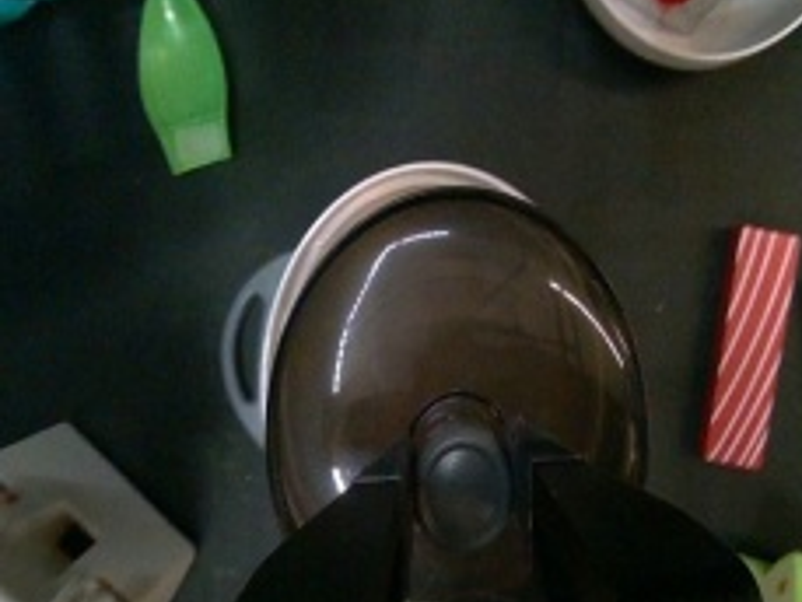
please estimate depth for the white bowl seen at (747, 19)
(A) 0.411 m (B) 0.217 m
B
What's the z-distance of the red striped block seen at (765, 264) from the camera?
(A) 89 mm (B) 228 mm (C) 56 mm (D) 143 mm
B
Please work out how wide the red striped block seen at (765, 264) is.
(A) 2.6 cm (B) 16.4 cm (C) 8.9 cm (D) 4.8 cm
A
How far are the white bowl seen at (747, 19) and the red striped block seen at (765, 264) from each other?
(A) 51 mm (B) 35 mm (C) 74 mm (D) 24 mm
C
